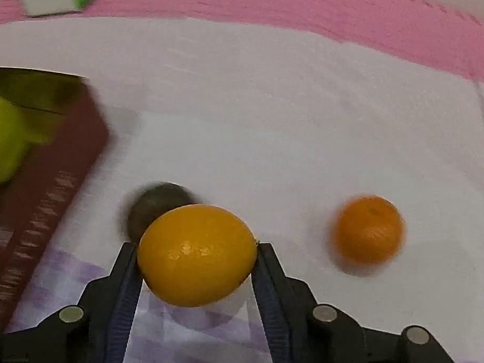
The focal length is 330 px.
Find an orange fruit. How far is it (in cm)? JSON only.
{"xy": [198, 254], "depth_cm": 9.3}
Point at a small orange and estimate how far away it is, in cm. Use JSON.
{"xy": [370, 236], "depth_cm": 13.6}
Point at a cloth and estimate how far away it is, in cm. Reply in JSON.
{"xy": [304, 106], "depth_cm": 21.9}
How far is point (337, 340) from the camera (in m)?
0.061
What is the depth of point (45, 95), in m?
0.227
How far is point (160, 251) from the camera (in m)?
0.097
